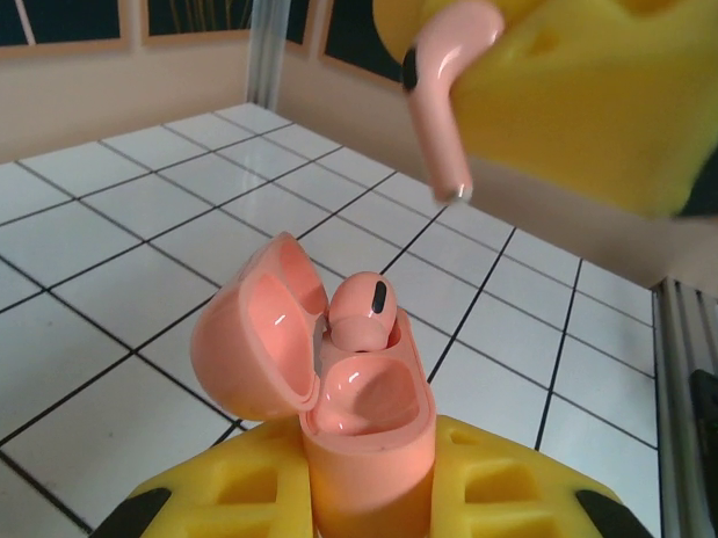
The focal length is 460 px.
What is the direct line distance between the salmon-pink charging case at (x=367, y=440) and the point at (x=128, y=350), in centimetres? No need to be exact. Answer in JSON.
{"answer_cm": 33}
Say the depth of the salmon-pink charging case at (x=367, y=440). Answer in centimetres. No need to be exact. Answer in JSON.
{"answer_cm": 7}
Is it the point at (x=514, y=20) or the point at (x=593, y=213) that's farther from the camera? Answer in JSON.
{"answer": "point at (x=593, y=213)"}
